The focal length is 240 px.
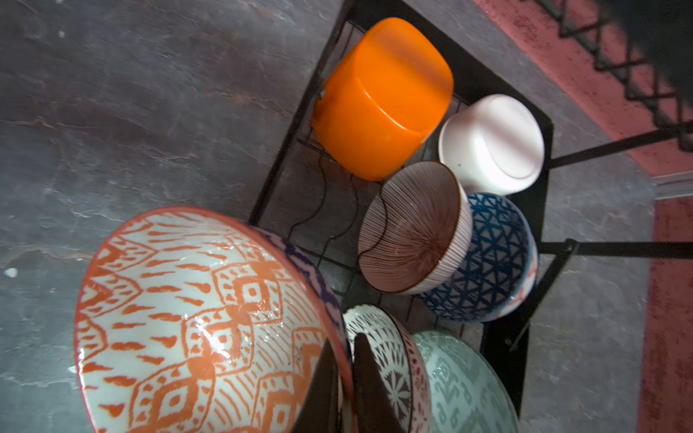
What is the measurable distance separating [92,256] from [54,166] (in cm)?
7.1

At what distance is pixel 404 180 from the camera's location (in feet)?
0.793

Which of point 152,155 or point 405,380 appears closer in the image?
point 405,380

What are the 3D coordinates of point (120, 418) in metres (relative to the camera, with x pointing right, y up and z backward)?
(-0.095, -0.082, -0.104)

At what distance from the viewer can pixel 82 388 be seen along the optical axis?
0.098 m

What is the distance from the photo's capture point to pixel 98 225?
0.636 feet

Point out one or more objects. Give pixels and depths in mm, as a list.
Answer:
- brown-striped bowl (409, 232): 251 mm
- blue-lattice bowl (495, 258): 244 mm
- plain orange rounded-square bowl (382, 97): 177 mm
- plain white bowl (490, 142): 244 mm
- pale green patterned bowl (462, 386): 227 mm
- dark-patterned bowl (396, 379): 155 mm

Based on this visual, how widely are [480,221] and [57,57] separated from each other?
1.323 feet

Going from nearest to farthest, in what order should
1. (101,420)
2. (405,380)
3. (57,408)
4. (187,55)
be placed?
(101,420), (405,380), (57,408), (187,55)

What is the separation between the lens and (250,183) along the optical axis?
0.237 metres

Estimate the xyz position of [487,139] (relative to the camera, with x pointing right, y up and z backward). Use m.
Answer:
(0.145, 0.068, -0.243)

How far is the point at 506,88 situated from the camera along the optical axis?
0.281 metres

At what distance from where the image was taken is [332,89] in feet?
0.651

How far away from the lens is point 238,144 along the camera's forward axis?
238 millimetres

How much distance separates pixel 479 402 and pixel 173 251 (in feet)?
0.863

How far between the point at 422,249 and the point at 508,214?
80mm

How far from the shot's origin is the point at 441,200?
225mm

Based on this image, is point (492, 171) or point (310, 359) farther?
point (492, 171)
